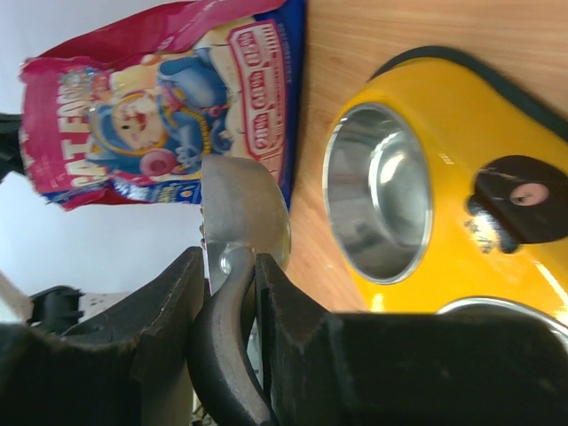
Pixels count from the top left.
Estimate how far from the lens the spot at pixel x=95, y=305 is. Answer: 65.2 centimetres
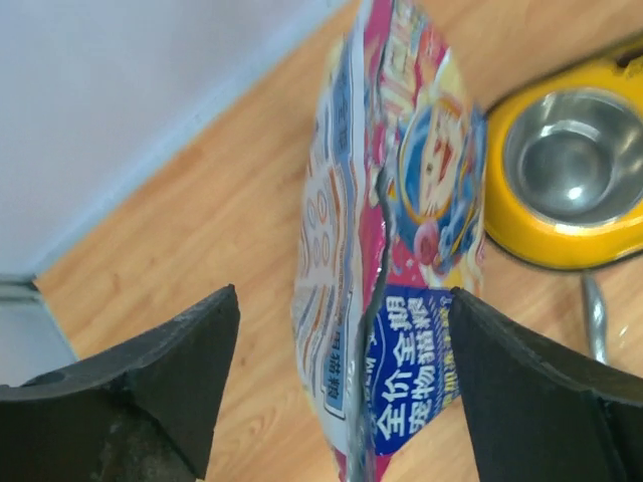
Estimate how far from the lens the spot at pixel x=286, y=85 is. Answer: 54.6 centimetres
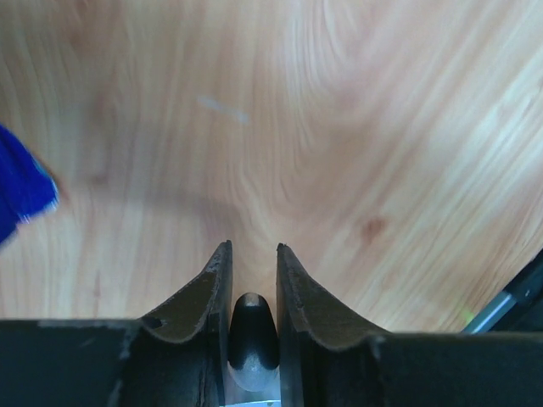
Estimate how far from the lens the spot at pixel x=284, y=30 is. Answer: 13.9 centimetres
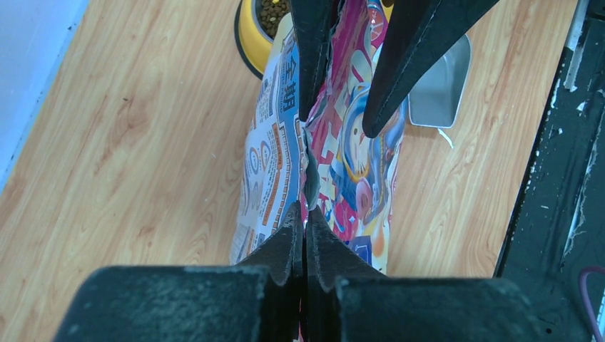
Estimate how far from the lens the spot at pixel x=173, y=136 is. Answer: 45.4 centimetres
